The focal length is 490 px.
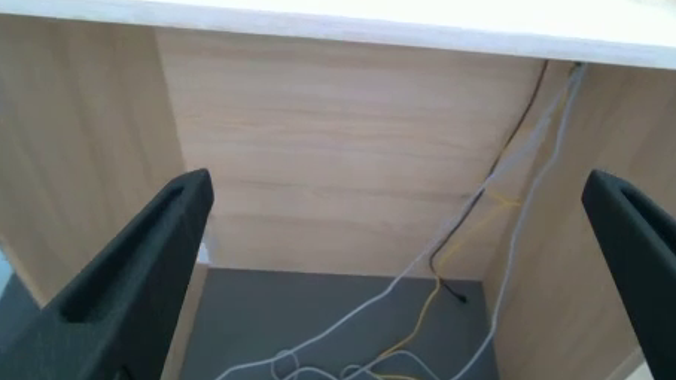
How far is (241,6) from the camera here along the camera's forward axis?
1.065 feet

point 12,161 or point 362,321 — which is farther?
point 362,321

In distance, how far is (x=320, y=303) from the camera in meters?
1.239

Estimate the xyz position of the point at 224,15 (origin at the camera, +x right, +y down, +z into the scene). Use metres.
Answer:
(-0.071, -0.109, 0.327)

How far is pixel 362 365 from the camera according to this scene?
113.6 cm

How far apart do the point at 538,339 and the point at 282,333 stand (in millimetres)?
571

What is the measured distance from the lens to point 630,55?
1.073 ft

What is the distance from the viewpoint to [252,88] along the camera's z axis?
3.053 ft

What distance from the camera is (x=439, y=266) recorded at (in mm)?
1260

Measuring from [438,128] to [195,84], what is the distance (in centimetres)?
45.7

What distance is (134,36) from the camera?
802 millimetres

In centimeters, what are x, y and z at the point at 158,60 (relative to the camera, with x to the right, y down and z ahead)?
(-30.6, -22.1, 89.2)

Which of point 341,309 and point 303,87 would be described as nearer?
point 303,87

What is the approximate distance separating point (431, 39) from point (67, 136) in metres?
0.494

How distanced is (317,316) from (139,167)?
1.891 ft

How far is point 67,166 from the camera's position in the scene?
635mm

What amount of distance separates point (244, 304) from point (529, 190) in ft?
2.334

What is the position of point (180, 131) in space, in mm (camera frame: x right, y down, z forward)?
(-304, -111, 1007)

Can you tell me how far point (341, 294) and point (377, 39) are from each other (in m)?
0.994

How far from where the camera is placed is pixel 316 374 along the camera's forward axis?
112.1 cm

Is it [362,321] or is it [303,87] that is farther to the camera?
[362,321]

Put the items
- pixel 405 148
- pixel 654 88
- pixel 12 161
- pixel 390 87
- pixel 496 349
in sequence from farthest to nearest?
pixel 496 349 → pixel 405 148 → pixel 390 87 → pixel 654 88 → pixel 12 161

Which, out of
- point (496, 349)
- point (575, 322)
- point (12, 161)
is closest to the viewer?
point (12, 161)
